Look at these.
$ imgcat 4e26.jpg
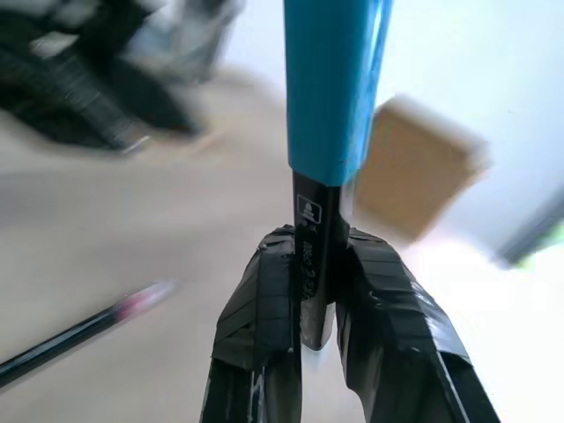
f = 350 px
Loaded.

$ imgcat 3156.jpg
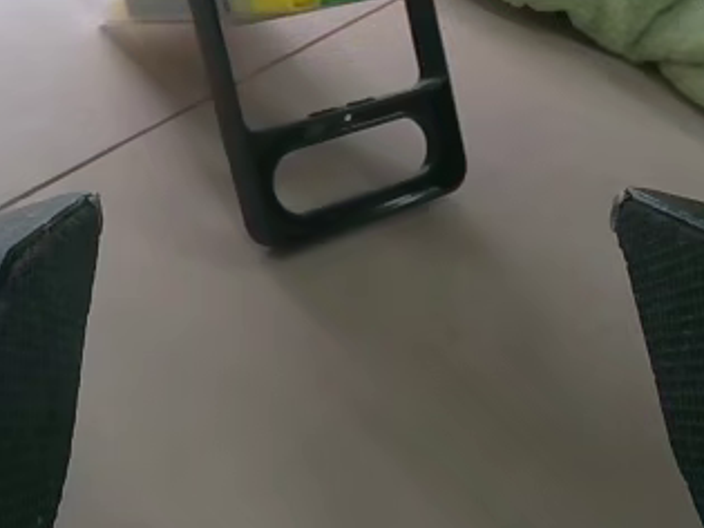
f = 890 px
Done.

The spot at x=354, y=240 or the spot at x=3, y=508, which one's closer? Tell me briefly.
The spot at x=3, y=508 is nearer the lens.
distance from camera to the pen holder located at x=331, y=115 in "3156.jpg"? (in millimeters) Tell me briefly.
Close to 261 mm.
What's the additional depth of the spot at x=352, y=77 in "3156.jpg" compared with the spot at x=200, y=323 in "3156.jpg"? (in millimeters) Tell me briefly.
Around 103 mm, I think.
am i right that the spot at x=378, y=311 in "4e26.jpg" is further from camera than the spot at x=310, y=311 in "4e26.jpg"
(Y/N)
N
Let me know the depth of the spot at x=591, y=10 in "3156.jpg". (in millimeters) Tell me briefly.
The depth is 372 mm.
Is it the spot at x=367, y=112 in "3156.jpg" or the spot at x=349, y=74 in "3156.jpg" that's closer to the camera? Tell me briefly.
Pretty sure it's the spot at x=367, y=112 in "3156.jpg".
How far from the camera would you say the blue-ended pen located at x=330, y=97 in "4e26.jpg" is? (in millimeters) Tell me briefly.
Its depth is about 55 mm.
